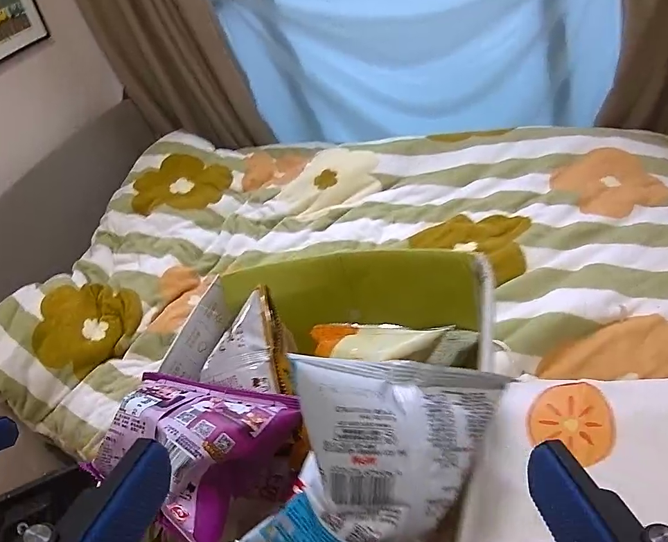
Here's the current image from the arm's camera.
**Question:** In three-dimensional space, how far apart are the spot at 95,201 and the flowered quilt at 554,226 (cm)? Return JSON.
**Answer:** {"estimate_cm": 126.1}

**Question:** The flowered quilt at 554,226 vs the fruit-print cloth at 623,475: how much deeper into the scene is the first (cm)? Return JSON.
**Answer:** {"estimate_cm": 50.6}

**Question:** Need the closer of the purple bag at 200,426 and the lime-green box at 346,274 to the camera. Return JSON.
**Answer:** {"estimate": "purple bag"}

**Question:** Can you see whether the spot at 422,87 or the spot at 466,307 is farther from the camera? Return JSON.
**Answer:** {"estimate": "spot at 422,87"}

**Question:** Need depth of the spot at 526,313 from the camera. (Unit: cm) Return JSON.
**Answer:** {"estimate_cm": 60.9}

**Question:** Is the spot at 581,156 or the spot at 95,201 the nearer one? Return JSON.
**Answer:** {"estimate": "spot at 581,156"}

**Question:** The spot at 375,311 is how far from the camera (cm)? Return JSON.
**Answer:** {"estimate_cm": 36.9}

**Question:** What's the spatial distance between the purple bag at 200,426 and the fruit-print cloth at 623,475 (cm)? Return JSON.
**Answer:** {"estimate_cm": 31.2}

